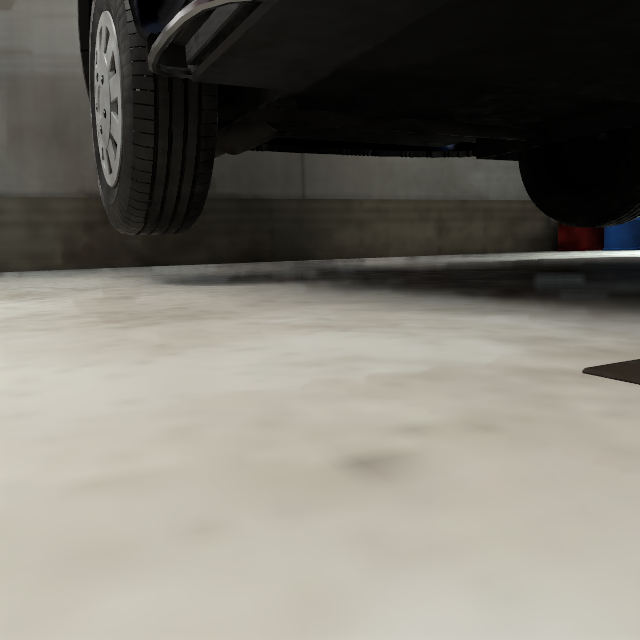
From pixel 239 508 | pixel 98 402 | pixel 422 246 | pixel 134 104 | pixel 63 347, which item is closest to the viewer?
pixel 239 508

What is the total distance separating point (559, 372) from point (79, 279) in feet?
6.023

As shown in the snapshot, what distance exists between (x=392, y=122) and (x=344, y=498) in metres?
1.868

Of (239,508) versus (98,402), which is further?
(98,402)

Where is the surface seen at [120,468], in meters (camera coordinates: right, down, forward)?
(-0.071, 0.053, 0.218)

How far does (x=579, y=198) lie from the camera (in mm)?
2343

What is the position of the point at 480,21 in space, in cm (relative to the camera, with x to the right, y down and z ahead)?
(30.2, -56.1, 115.0)

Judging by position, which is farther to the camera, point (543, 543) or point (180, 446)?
point (180, 446)

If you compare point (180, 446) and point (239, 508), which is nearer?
point (239, 508)

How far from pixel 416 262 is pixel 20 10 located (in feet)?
8.006

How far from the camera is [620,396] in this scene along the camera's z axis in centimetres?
29.8

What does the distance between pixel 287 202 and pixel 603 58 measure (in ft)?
8.464

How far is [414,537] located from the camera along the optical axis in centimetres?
16.0

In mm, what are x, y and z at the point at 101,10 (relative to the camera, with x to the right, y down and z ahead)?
(-548, -776, 1535)

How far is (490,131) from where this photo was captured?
2.096 m

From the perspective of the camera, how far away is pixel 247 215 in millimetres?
3738

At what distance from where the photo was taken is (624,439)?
0.766ft

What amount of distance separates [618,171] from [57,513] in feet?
7.816

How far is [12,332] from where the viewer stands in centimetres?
62.4

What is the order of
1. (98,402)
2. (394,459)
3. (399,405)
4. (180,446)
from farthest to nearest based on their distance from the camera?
(98,402) > (399,405) > (180,446) > (394,459)

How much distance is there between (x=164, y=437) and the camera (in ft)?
0.832

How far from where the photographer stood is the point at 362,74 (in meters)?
1.587

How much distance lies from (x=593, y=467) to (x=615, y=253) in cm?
347.8
